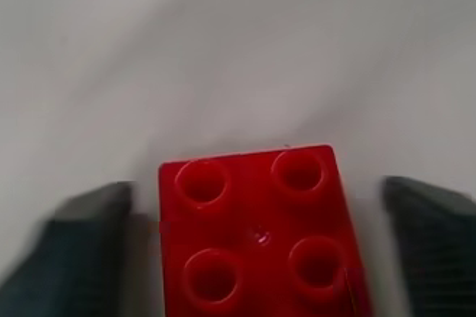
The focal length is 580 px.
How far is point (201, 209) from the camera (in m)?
0.10
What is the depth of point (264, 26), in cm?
14.1
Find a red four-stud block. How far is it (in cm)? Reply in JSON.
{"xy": [258, 238], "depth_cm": 9.5}
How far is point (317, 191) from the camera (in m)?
0.10
